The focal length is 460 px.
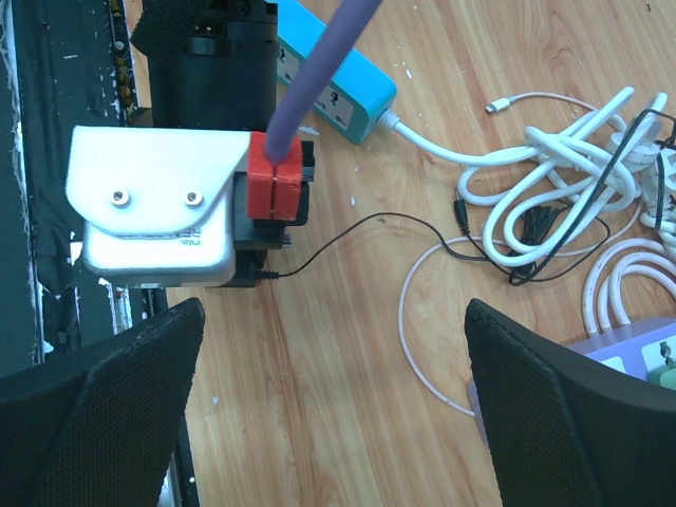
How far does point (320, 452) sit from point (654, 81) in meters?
0.441

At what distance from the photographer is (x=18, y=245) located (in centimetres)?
28.7

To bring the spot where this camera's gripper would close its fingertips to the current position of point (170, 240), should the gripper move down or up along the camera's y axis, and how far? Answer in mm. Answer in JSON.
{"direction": "up", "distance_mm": 22}

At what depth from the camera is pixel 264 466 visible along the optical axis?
10.93 inches

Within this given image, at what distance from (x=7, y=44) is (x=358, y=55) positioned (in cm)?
24.6

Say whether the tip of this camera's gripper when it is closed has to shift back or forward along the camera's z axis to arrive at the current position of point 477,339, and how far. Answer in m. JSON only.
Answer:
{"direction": "back", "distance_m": 0.019}

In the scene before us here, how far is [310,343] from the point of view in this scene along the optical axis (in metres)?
0.302

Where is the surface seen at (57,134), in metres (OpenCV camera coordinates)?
(-0.191, -0.081, 0.312)

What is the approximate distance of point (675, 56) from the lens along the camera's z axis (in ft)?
1.400

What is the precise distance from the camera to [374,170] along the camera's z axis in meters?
0.343

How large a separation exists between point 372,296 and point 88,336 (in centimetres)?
18.2

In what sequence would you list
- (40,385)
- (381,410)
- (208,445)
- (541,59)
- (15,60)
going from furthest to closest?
(541,59) → (15,60) → (381,410) → (208,445) → (40,385)

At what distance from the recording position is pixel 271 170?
0.138 meters

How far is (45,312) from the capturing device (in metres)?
0.280

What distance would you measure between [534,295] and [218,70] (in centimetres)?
27.0

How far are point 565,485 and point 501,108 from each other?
351 mm

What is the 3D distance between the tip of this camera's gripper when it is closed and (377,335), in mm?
167

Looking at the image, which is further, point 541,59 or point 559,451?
point 541,59

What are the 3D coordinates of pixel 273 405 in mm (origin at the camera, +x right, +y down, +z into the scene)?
(-41, 96, 288)

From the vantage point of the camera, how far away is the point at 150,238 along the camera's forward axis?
0.130 metres

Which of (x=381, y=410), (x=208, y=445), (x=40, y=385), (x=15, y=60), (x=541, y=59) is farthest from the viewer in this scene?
(x=541, y=59)

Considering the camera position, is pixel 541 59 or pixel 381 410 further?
pixel 541 59

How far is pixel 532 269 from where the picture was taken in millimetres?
330

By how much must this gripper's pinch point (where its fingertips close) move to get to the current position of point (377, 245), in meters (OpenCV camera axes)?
(0.031, -0.024, 0.178)

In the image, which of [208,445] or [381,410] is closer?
[208,445]

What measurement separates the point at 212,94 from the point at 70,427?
0.145 metres

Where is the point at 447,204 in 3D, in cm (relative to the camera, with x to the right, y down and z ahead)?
(8.4, -3.8, 34.5)
